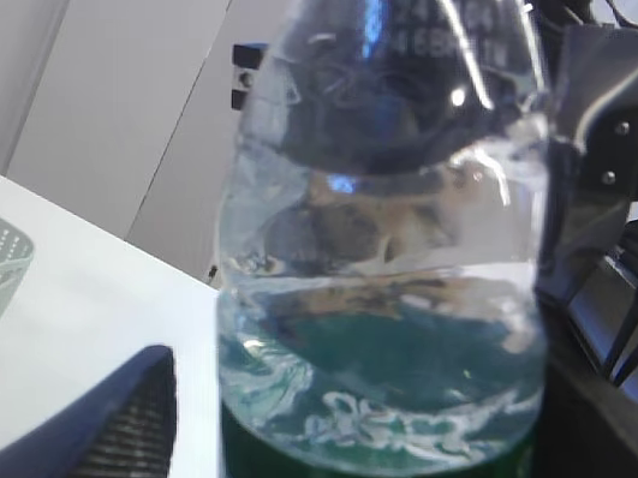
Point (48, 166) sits 2008 mm from the camera.
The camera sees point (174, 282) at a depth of 719 mm.
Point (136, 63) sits 1844 mm from the camera.
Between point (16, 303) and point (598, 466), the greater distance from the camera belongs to point (16, 303).
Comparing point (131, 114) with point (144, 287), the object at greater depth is point (131, 114).
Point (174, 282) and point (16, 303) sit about 195 mm from each other.
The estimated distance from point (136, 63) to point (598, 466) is 1947 mm.
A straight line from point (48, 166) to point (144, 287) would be 1535 mm long.
